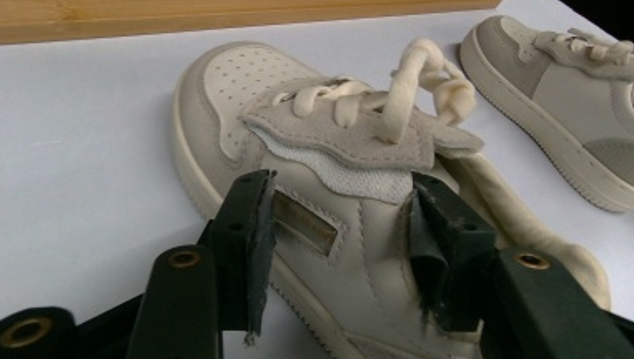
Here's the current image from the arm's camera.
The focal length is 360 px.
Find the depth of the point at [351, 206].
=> 9.1 centimetres.
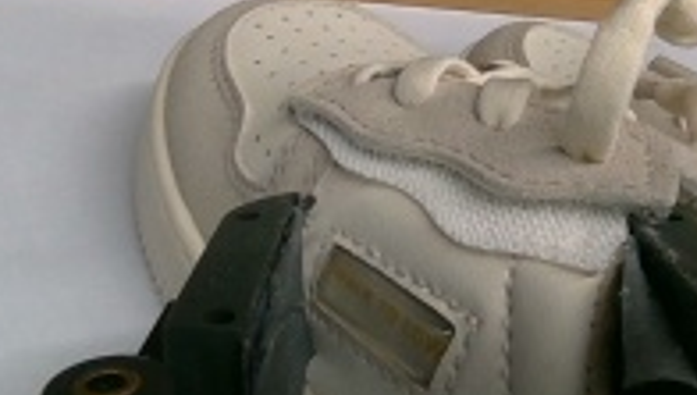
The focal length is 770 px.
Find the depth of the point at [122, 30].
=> 19.6 centimetres.
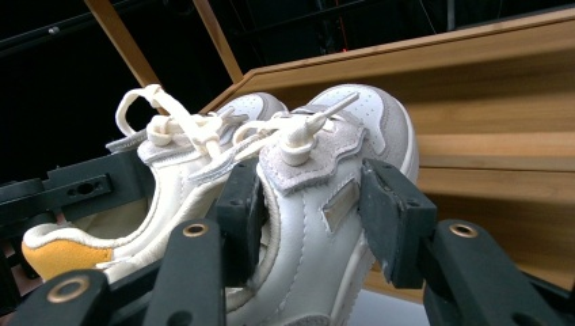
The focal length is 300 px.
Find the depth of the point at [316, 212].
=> 9.0 centimetres.
